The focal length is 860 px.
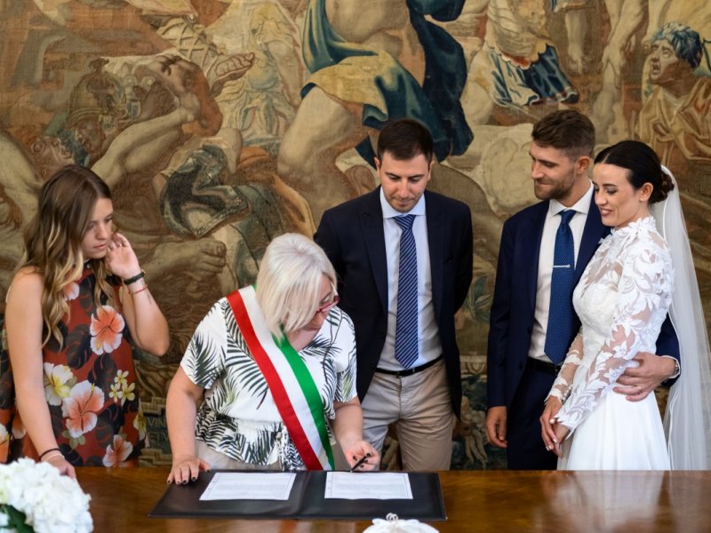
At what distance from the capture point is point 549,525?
2.52m

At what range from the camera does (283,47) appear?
5.54m

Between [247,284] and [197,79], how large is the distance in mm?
1367

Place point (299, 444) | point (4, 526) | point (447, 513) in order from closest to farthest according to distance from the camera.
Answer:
point (4, 526)
point (447, 513)
point (299, 444)

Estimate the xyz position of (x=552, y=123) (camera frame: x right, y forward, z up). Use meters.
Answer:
(0.91, 3.99, 0.66)

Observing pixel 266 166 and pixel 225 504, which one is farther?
pixel 266 166

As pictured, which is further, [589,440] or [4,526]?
[589,440]

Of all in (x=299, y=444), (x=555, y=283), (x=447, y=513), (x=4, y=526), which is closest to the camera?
(x=4, y=526)

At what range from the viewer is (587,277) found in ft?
12.1

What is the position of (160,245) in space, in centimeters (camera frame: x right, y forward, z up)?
(-127, 560, 14)

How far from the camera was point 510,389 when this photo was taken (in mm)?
4071

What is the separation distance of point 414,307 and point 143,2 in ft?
9.31

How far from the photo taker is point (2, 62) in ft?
18.2

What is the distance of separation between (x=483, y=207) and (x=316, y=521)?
3.39 metres

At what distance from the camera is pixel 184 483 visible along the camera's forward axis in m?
2.88

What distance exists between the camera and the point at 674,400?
379 cm

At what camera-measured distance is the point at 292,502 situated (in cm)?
271

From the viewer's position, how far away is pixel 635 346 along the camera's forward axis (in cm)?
339

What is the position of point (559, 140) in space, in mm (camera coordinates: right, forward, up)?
(935, 3946, 576)

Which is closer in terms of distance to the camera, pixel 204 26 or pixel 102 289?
pixel 102 289

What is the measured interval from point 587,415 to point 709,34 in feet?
10.2

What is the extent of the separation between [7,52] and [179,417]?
350cm

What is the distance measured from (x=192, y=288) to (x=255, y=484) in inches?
113
